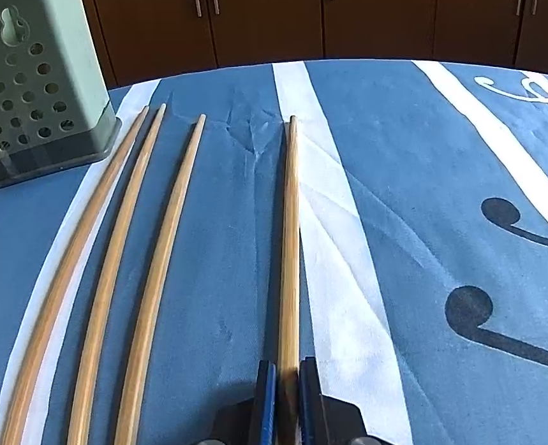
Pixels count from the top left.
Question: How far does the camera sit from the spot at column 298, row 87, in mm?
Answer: 297mm.

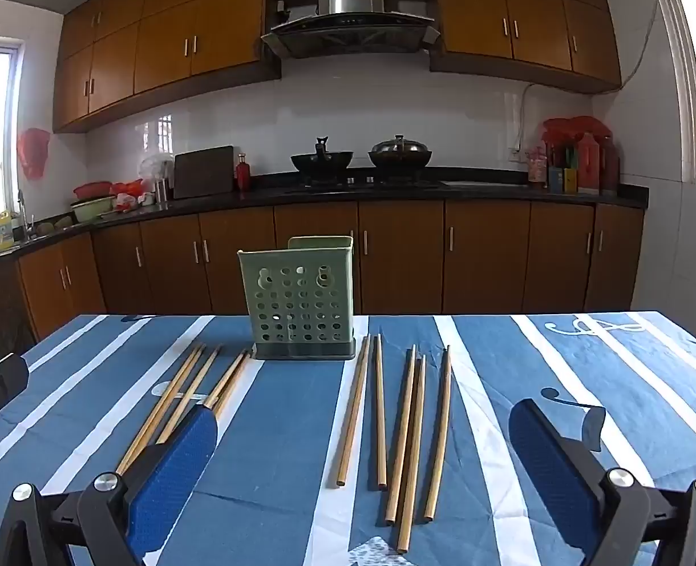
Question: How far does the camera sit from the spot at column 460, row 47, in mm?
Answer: 1414mm.

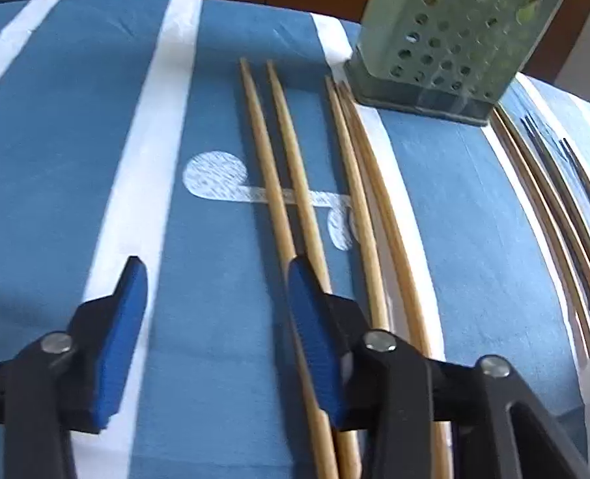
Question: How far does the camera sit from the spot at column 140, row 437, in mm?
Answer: 123mm.

